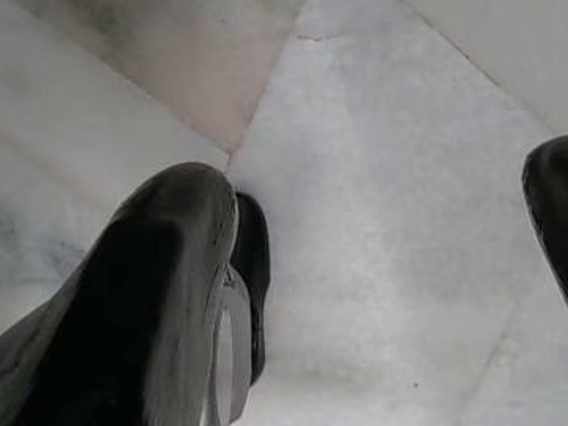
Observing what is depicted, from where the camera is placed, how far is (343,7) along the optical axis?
57.6 cm

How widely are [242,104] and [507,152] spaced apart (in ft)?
0.823

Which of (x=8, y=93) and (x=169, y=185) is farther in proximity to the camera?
(x=8, y=93)

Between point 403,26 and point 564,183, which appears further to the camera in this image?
point 403,26

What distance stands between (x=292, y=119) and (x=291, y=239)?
4.42 inches

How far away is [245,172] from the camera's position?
59.8 centimetres

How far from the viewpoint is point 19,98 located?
593mm

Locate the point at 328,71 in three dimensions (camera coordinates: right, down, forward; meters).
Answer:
(0.042, -0.131, 0.584)

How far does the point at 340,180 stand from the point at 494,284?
17.9 cm

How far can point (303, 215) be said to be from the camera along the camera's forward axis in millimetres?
604

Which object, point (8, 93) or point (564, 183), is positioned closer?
point (564, 183)

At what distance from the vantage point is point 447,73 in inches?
22.96

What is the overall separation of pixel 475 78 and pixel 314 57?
0.150 metres

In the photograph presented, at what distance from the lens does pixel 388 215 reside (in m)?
0.604

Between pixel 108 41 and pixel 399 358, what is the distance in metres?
0.406

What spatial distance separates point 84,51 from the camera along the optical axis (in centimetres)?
58.6

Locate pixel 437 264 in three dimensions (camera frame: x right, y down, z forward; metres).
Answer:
(0.147, 0.047, 0.610)

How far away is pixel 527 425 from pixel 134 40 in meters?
0.526

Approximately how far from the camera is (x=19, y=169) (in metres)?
0.601

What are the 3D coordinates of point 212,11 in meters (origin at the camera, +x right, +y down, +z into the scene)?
(-0.065, -0.185, 0.579)

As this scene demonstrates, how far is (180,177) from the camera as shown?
0.305 ft
